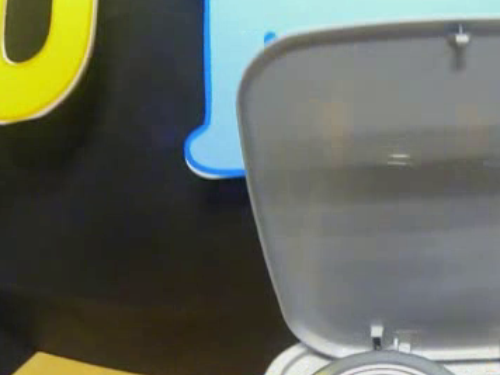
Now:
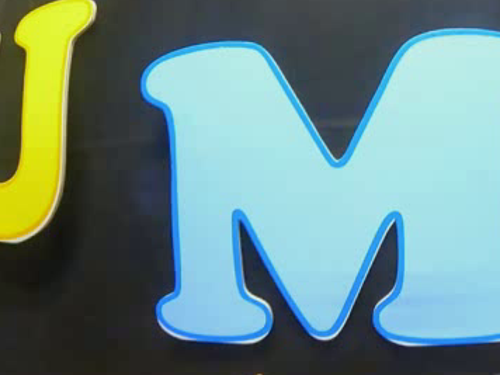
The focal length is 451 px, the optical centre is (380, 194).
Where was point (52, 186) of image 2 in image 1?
[81, 50]
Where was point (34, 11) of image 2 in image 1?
out of view
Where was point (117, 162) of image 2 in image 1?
[149, 16]
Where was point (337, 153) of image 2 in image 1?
out of view
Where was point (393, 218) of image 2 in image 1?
hidden
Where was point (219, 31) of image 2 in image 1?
out of view
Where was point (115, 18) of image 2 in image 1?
out of view
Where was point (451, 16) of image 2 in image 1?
out of view
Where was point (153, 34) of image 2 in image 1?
out of view
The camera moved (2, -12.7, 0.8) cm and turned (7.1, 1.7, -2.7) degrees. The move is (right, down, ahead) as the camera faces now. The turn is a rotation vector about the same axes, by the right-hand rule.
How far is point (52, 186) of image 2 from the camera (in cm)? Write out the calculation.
Match in image 1: (81, 50)
Lens distortion: too large to triangulate
Depth by eye ~ 36.3 cm
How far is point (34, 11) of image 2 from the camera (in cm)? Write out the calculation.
Match in image 1: out of view, so can't triangulate
Depth by eye ~ 35.6 cm
